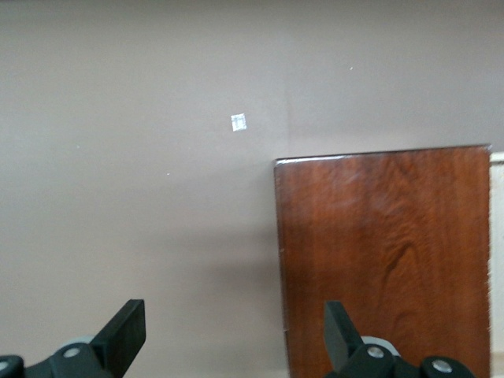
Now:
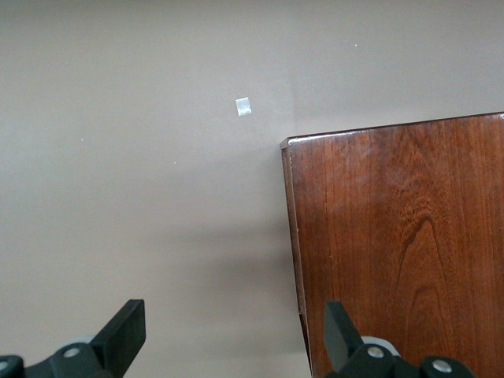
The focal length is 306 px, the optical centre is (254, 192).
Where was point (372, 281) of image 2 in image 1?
[354, 304]
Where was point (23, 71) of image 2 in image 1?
[24, 77]
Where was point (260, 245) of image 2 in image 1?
[248, 260]
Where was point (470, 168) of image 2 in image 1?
[454, 197]
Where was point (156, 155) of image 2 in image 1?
[150, 166]
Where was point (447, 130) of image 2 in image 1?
[432, 159]
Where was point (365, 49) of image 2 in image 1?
[360, 72]
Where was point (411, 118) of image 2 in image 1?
[403, 142]
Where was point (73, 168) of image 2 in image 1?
[67, 175]
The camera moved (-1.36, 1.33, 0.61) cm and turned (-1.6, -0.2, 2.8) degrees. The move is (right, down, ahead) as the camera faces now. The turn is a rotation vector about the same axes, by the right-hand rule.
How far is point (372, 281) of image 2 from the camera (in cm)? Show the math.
In image 1: (354, 304)
Lens distortion: small
With the camera's turn undone = (354, 304) rotated by (1.6, 0.2, -2.8) degrees = (359, 290)
Shift in x = 359 - 372 = -13 px
Pixels from centre = 359 - 254 = 105 px
Depth = (focal length * move right - pixels from centre * move ahead) / shift = (306 * (-1.36) - 105 * 0.61) / (-13) = (-416.16 - 64.05) / (-13) = -480.21 / (-13) = 36.9 cm
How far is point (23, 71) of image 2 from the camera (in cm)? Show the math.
In image 1: (24, 77)
Lens distortion: small
With the camera's turn undone = (24, 77) rotated by (1.6, 0.2, -2.8) degrees = (18, 79)
Shift in y = 79 - 71 = 8 px, too small to triangulate
Estimated depth ~ 56.4 cm
